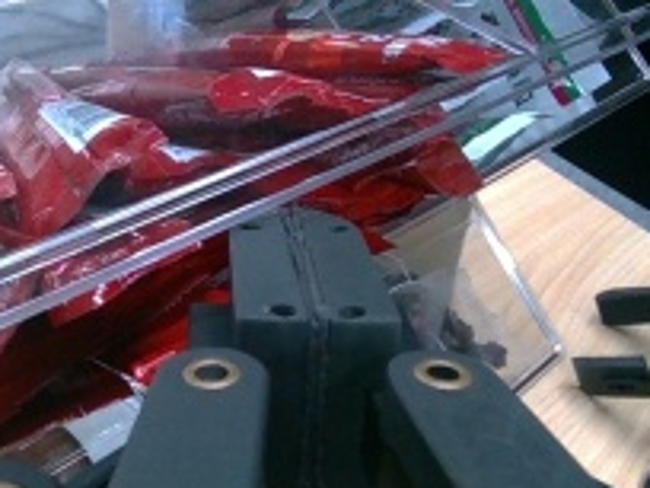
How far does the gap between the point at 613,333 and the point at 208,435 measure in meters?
0.459

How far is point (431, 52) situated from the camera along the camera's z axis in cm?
15.5

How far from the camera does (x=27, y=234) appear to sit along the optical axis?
0.098 m

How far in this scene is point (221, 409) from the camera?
0.227 ft

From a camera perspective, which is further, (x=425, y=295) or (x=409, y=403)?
(x=425, y=295)

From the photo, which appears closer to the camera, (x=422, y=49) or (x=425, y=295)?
(x=422, y=49)

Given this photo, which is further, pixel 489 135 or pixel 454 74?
pixel 489 135

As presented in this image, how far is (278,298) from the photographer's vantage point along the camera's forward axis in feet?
0.300

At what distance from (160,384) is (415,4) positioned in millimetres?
193

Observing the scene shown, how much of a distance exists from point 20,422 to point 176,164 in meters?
0.048

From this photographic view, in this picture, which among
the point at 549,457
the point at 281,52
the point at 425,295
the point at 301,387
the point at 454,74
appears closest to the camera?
the point at 549,457

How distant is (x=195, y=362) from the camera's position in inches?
3.05

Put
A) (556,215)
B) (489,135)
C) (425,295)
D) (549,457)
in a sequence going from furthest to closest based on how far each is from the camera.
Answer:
(556,215) → (425,295) → (489,135) → (549,457)

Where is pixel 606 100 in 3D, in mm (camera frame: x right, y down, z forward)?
(97, -49, 255)

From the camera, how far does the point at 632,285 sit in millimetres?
518

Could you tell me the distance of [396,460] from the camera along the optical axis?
0.078 m

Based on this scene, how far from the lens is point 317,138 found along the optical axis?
0.127 m

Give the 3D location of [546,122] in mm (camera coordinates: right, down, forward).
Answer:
(70, -38, 233)

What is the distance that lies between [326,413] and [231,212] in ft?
0.113

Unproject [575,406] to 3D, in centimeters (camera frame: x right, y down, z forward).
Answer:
(14.4, 9.5, 41.9)

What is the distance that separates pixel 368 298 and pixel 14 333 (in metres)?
0.050

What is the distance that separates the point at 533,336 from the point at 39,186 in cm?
27.4

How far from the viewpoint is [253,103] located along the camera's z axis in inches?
5.04
